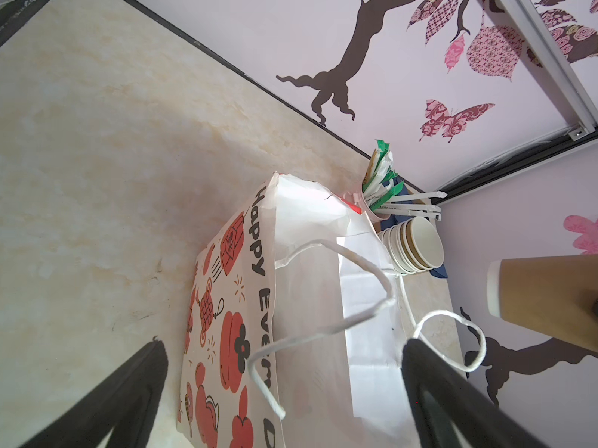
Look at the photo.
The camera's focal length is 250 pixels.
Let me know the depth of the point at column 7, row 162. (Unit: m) The depth is 0.282 m.
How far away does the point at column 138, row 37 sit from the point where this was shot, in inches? I'd estimate 17.5 in.
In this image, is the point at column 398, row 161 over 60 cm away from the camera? yes
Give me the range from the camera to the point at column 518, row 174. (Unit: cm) Looks like 84.7 cm.
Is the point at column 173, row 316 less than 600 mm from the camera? yes
